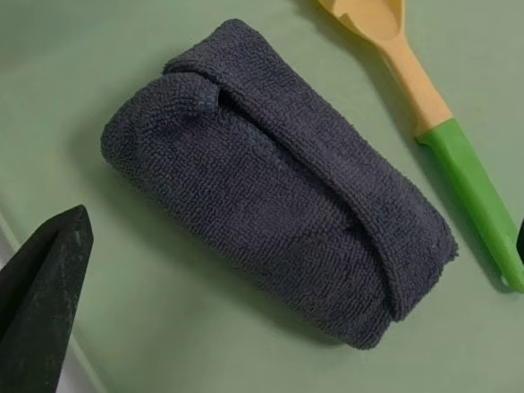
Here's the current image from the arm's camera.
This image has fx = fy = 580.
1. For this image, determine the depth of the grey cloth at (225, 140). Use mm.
176mm.
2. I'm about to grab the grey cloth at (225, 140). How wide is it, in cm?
5.9cm.
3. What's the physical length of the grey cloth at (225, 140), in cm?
10.6cm.
